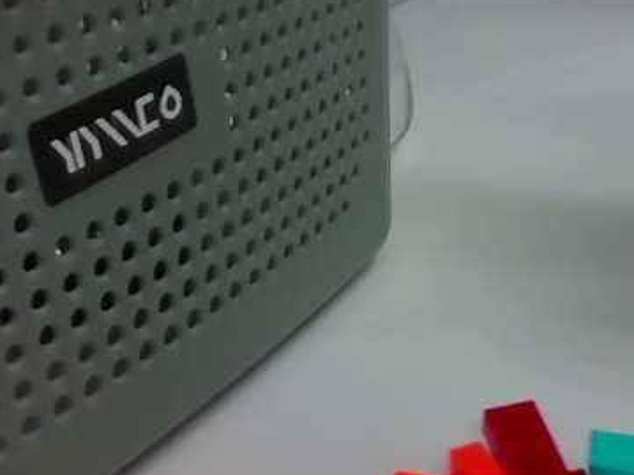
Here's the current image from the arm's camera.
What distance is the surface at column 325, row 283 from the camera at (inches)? 15.3 in
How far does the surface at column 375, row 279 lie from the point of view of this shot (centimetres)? 42.1 cm
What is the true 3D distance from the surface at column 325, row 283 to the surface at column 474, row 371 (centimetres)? 6.6 cm
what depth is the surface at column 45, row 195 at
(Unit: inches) 10.4 in
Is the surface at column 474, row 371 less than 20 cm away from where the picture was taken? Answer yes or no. no
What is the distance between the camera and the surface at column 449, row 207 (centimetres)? 48.0 cm
